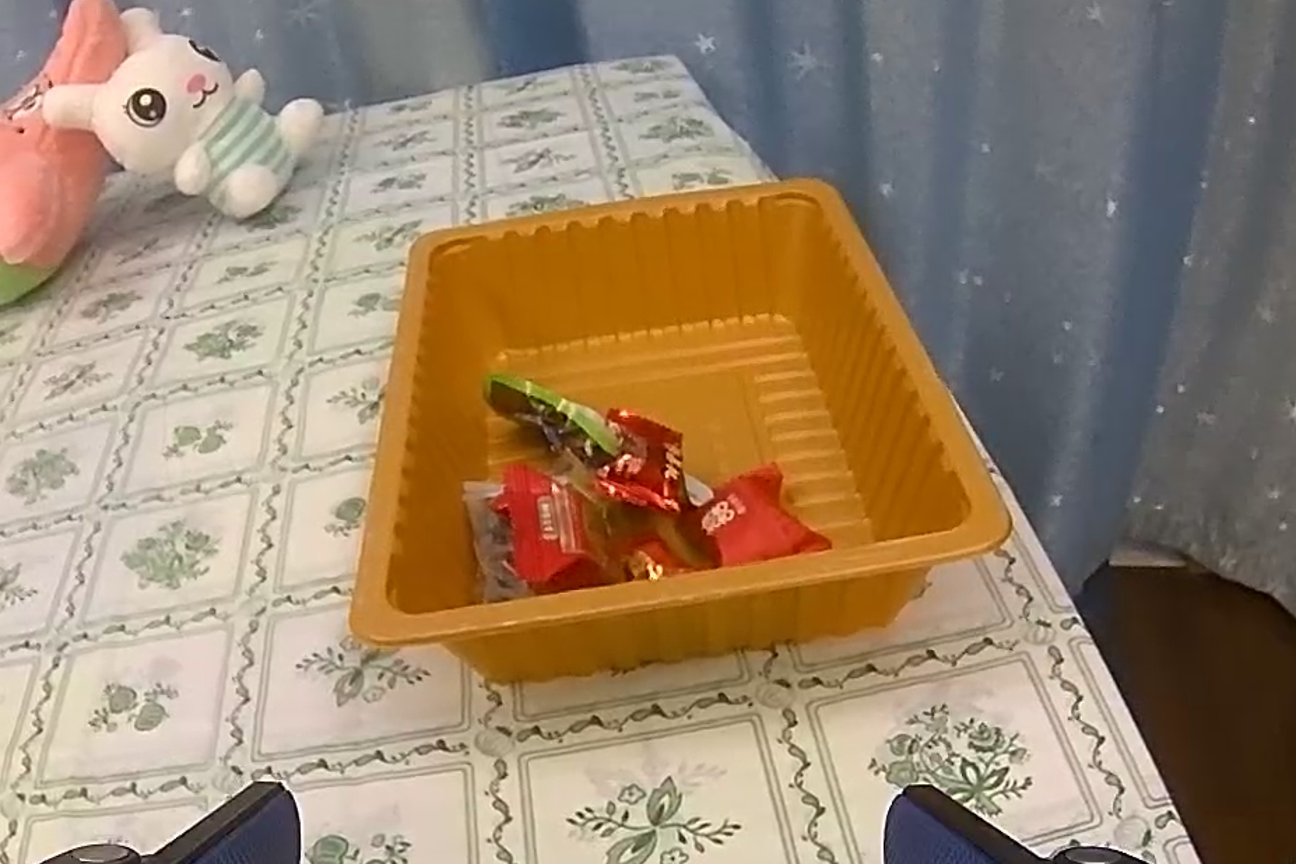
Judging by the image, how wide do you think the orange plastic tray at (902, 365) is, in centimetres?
Approximately 21.2 cm.
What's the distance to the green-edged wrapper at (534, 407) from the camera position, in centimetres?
Approximately 44.3 cm.
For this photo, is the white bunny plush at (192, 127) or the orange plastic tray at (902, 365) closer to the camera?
I'd say the orange plastic tray.
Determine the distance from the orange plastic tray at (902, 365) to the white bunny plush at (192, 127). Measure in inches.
About 20.6 in apart.
